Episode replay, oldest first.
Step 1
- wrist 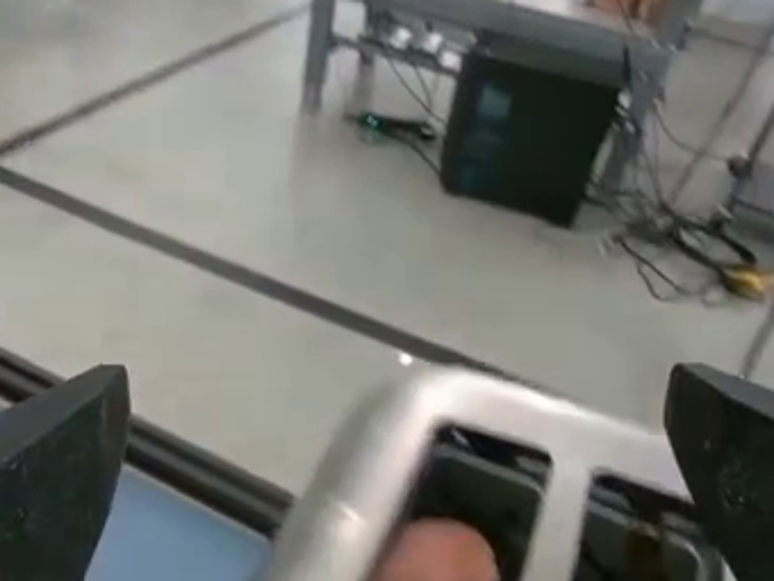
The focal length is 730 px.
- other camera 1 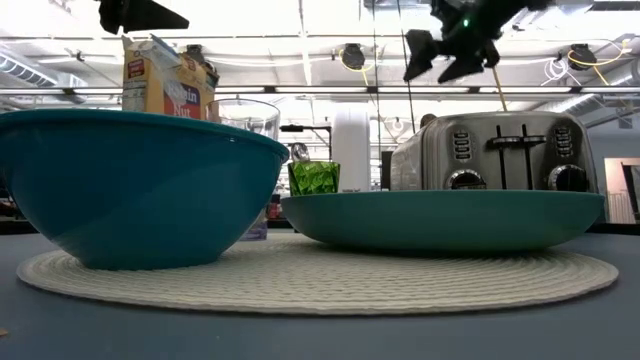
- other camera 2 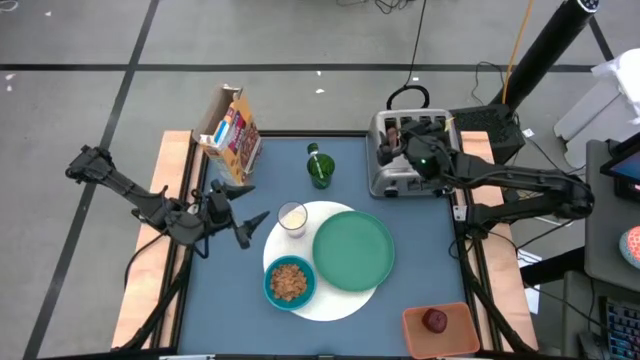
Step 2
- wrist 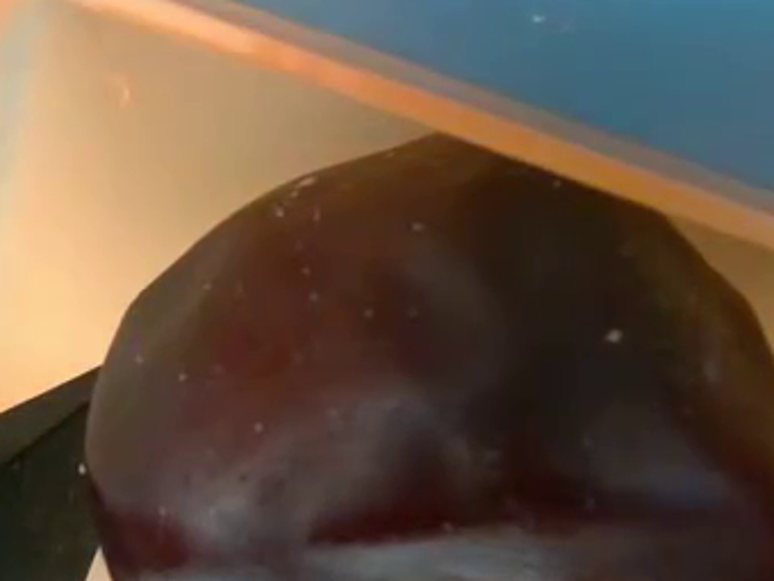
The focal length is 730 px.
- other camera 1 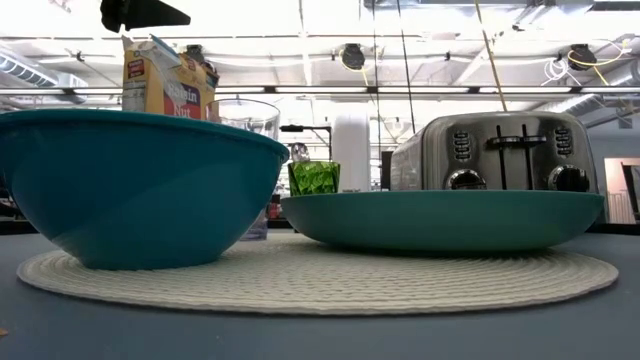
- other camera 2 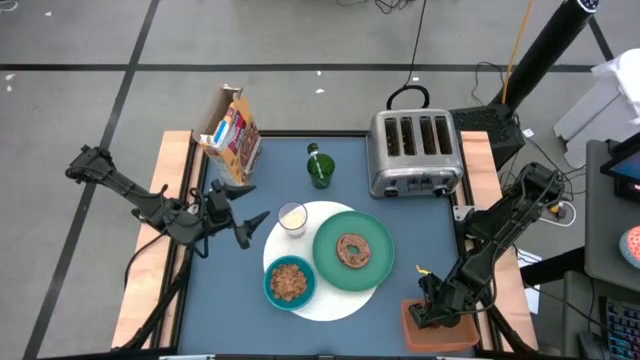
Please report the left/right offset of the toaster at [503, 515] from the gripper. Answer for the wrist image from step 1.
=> It comes to 4.9 cm right.
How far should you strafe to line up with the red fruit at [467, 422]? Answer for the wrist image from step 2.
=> It's 0.2 cm right.
